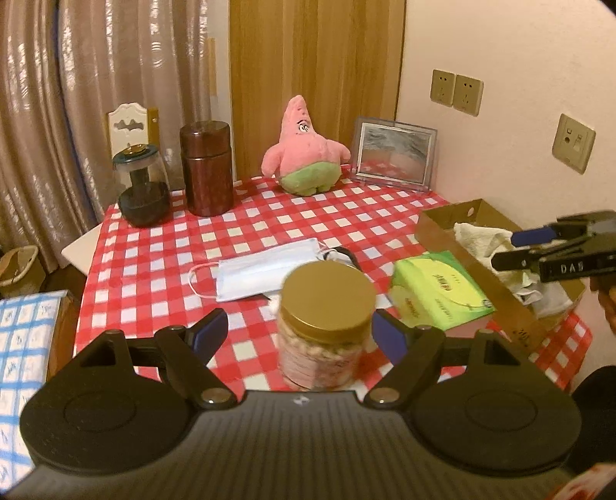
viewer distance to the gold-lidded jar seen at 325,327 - 8.9 inches
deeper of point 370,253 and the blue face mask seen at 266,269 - Point 370,253
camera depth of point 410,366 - 2.7 inches
